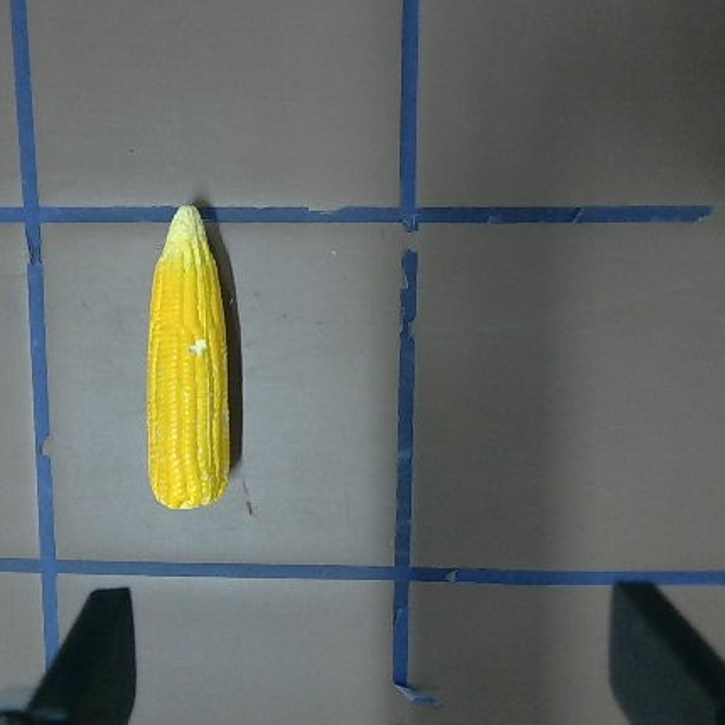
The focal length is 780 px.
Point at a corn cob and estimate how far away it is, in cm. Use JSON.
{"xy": [187, 361], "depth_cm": 47.2}
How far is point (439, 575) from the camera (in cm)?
52.3
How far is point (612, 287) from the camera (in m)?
0.486
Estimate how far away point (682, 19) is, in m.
0.458
